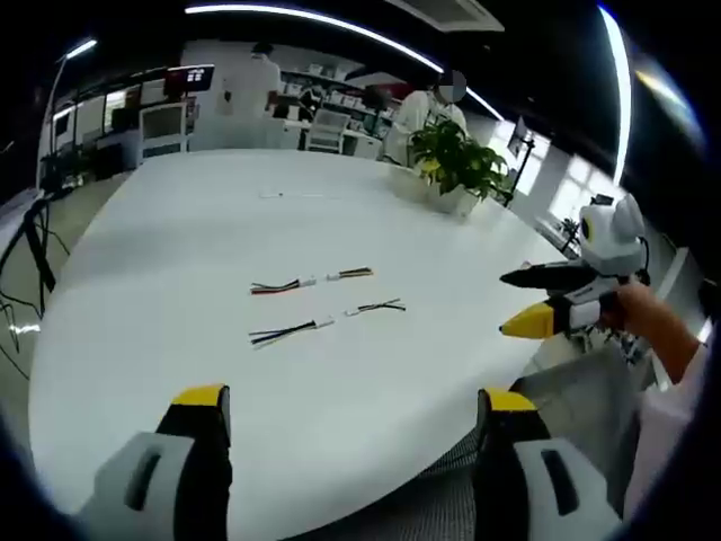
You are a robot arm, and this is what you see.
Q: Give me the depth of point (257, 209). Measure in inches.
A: 17.7 in
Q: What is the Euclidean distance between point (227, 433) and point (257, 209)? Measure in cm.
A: 46.3 cm
